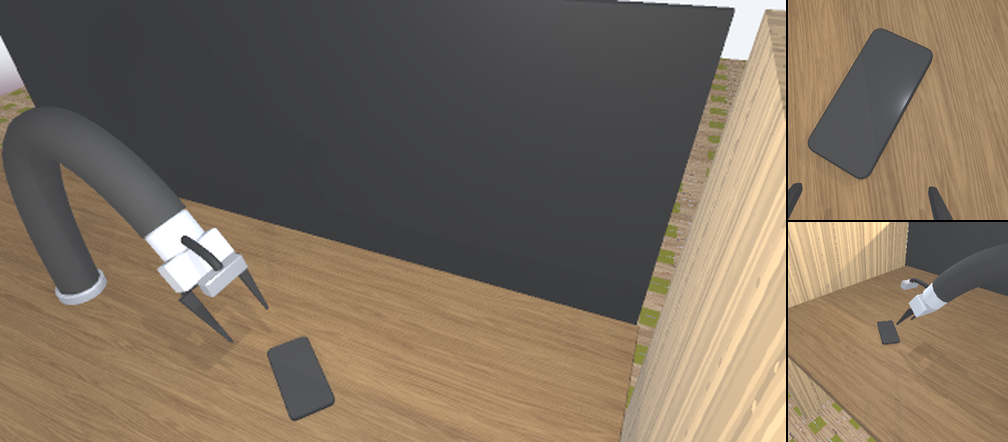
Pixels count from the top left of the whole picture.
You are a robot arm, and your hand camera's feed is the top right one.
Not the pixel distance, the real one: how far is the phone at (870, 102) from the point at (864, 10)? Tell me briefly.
Best guess: 116 millimeters.
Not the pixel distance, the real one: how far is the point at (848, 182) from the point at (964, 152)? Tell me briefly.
Best guess: 120 millimeters.
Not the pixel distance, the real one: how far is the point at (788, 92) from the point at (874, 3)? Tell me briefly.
Best guess: 144 millimeters.
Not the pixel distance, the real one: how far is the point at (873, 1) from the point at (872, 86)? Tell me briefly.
Best guess: 110 millimeters.
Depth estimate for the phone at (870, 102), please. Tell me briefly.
214 millimeters from the camera.
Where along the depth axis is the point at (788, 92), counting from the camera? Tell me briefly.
230 millimeters or so.
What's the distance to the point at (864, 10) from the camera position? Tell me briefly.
The point at (864, 10) sits about 246 millimeters away.
